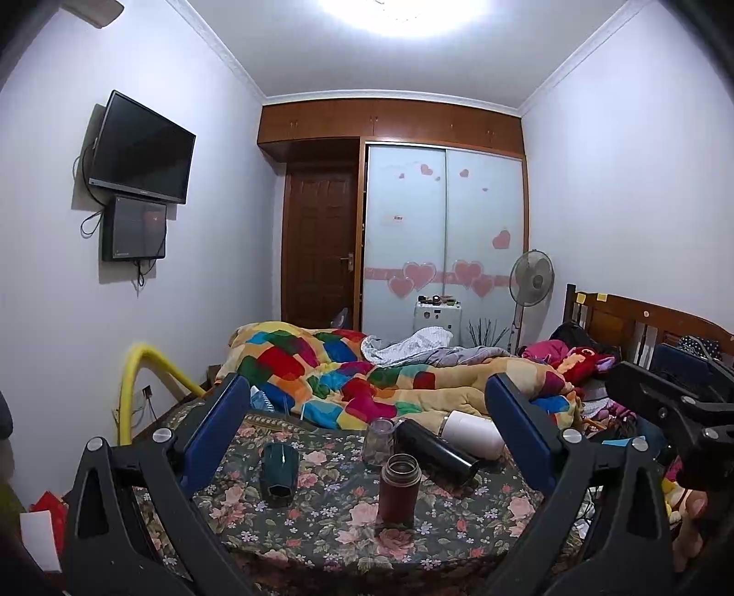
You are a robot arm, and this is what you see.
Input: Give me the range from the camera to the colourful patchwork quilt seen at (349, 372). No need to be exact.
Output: Approximately 109 cm.
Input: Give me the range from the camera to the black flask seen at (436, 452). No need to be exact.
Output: Approximately 46 cm.
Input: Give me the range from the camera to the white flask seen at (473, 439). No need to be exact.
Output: Approximately 48 cm.
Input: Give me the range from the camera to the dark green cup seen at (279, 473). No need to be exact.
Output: Approximately 39 cm.
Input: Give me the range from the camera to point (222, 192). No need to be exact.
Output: Approximately 187 cm.
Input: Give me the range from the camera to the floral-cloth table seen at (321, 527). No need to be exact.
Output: Approximately 33 cm.
